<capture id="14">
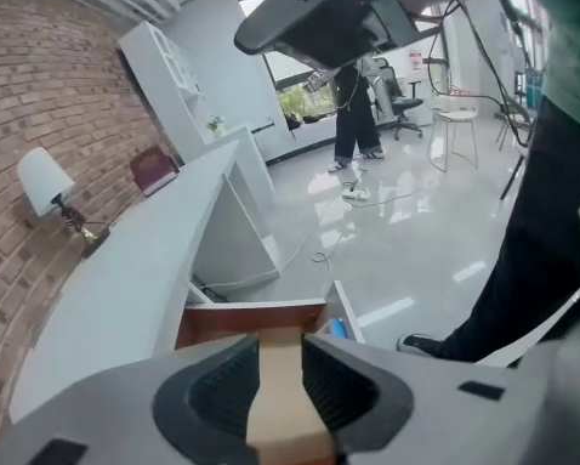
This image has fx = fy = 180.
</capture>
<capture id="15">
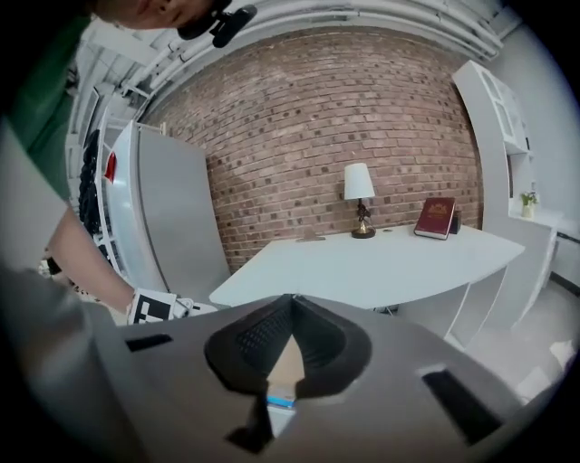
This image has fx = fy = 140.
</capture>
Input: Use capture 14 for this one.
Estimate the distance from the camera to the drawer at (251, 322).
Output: 13.2 inches
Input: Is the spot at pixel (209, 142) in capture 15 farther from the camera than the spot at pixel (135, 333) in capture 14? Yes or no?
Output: Yes
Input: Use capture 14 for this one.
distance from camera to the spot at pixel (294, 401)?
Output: 10.2 inches
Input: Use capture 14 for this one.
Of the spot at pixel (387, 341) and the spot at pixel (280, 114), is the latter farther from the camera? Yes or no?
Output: Yes
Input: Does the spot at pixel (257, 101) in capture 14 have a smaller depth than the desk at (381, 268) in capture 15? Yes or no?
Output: No
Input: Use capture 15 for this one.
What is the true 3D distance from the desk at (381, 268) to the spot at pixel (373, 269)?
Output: 1.0 inches
